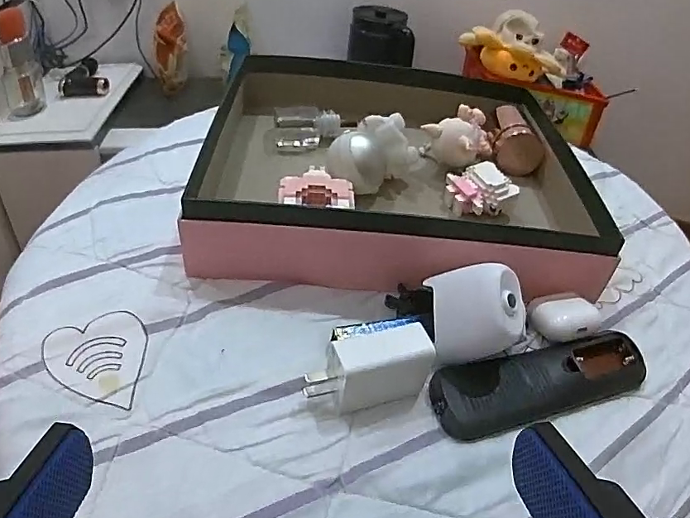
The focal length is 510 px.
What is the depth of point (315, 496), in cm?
22.5
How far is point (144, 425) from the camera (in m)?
0.24
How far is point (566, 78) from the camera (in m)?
1.05
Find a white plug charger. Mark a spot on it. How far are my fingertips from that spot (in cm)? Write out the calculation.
Where the fingertips would meet: at (297, 413), depth ≈ 13.1 cm
White plug charger: at (385, 365), depth ≈ 24.4 cm
Forward = object depth - fingertip depth = 24.4 - 13.1 = 11.3 cm
Right of the fingertips ≈ 4.3 cm
Down from the fingertips ≈ 0.7 cm
Straight-line distance = √(forward² + right² + down²) = √(11.3² + 4.3² + 0.7²) = 12.1 cm
